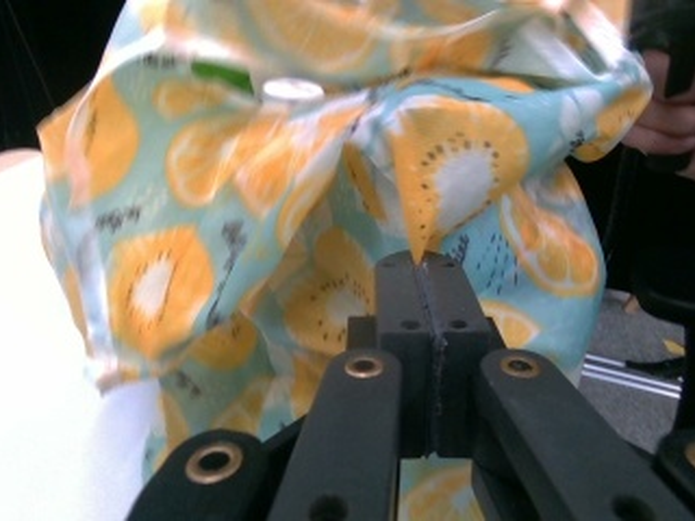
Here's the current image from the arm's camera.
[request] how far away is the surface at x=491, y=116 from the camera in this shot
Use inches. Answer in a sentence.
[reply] From the lens, the surface at x=491, y=116 is about 4.6 inches away.
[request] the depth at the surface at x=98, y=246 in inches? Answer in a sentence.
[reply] The camera sees the surface at x=98, y=246 at a depth of 6.0 inches.
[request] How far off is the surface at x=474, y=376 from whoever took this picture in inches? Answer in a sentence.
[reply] The camera sees the surface at x=474, y=376 at a depth of 3.0 inches.
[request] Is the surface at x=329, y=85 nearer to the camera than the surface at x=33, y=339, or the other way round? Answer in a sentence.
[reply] Between the surface at x=33, y=339 and the surface at x=329, y=85, the lens is nearest to the surface at x=329, y=85.
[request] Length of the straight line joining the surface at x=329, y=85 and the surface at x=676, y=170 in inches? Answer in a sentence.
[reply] Between the surface at x=329, y=85 and the surface at x=676, y=170, the distance is 9.1 inches.
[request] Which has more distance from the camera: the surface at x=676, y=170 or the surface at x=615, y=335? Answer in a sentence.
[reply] Comparing the surface at x=615, y=335 with the surface at x=676, y=170, the object at greater depth is the surface at x=615, y=335.
